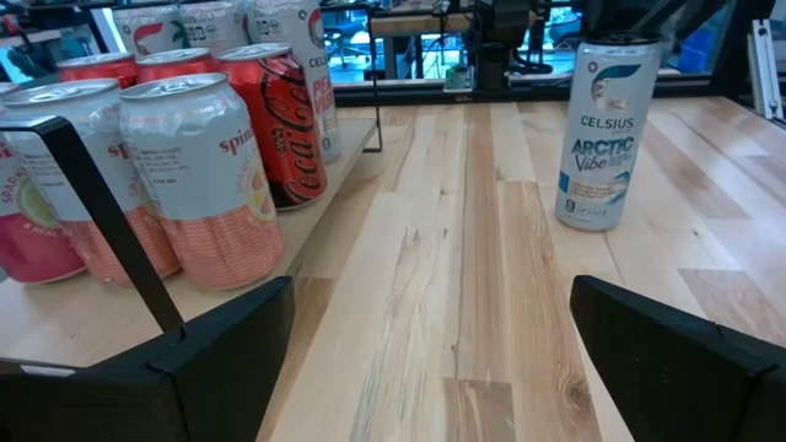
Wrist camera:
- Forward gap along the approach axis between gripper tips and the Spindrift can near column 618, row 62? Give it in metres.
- 0.212 m
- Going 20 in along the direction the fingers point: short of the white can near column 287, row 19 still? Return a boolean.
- False
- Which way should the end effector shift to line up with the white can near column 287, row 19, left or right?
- Left
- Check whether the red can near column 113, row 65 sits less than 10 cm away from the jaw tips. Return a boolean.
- False
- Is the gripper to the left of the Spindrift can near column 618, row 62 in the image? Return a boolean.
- True
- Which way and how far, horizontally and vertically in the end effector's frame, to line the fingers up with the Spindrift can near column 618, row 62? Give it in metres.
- Right by 0.149 m / up by 0.070 m
